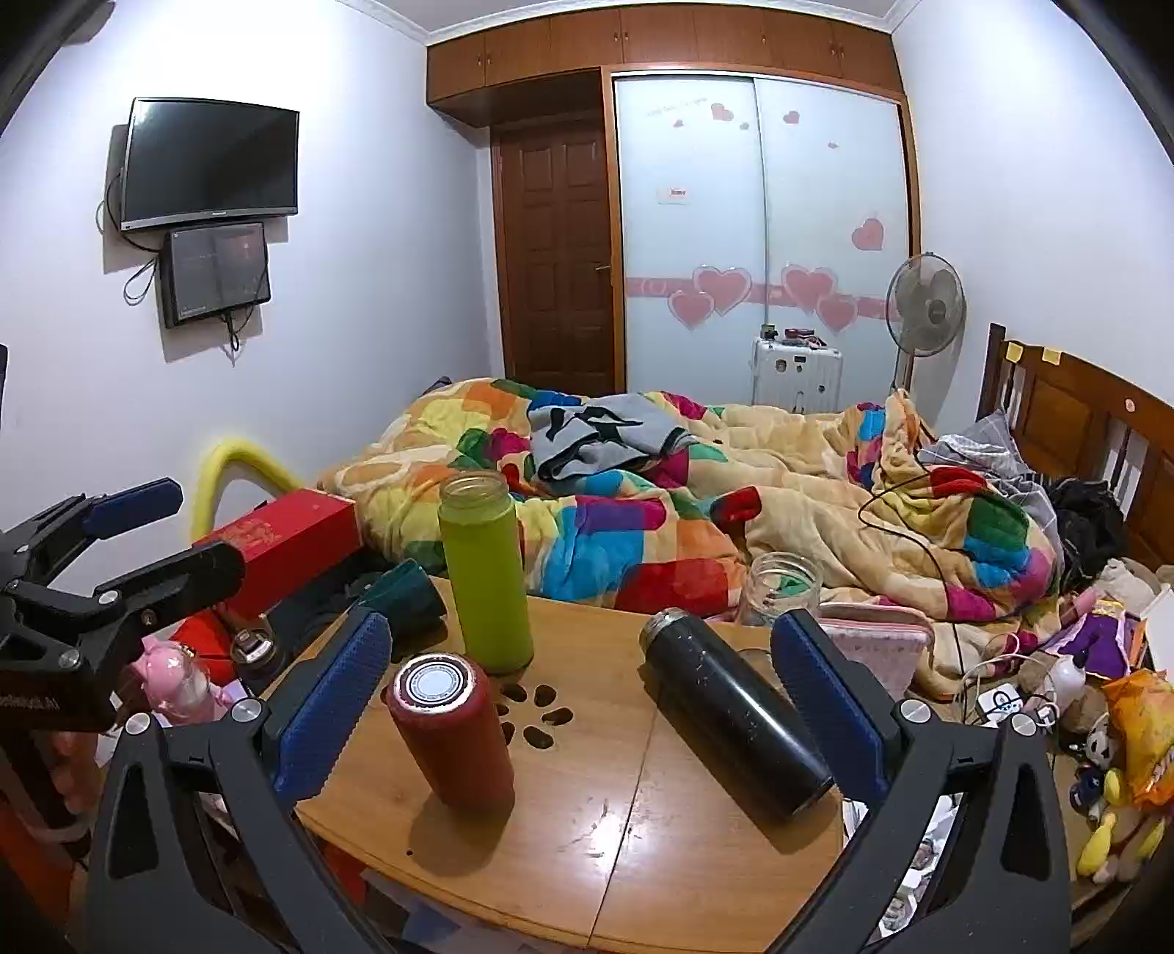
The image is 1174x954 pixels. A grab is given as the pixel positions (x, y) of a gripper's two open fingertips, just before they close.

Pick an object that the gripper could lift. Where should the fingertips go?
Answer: [[381, 735], [509, 697]]

